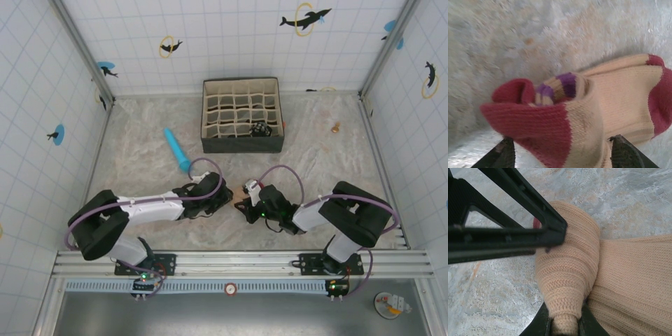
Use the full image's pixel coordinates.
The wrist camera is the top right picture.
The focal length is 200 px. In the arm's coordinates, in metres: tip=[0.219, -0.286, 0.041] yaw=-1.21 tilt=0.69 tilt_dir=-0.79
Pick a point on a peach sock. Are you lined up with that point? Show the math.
Peach sock: at (616, 94)
Spot straight below the gripper: (563, 146)
Gap right in the image ≈ 0.075 m
Gap up in the image ≈ 0.007 m
Image right, in the arm's axes = (cos(yaw), sin(yaw)) = (cos(-1.21), sin(-1.21)) = (0.353, -0.936)
Image up, in the arm's axes = (-sin(yaw), cos(yaw)) = (0.936, 0.353)
Move = gap right * image right + gap up * image up = 0.075 * (0.353, -0.936) + 0.007 * (0.936, 0.353) = (0.033, -0.068) m
Target = tip + move = (0.219, -0.286) + (0.033, -0.068) = (0.252, -0.354) m
Length of the move = sqrt(0.033^2 + (-0.068)^2) = 0.076 m
Lined up (within 0.02 m)? 0.076 >= 0.02, so no
